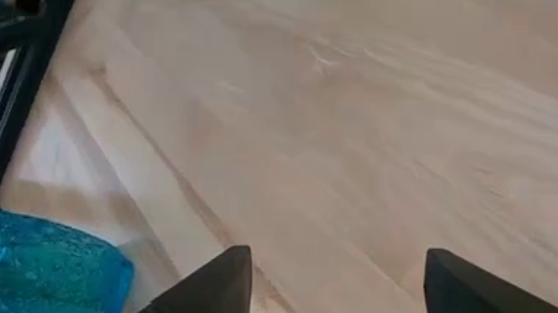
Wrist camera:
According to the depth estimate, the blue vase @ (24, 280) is 28 centimeters from the camera.
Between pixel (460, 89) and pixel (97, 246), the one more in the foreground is pixel (460, 89).
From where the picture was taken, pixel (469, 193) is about 18 centimeters away.
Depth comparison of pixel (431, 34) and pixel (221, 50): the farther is pixel (221, 50).
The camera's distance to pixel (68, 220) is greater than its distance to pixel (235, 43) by 12 centimeters.
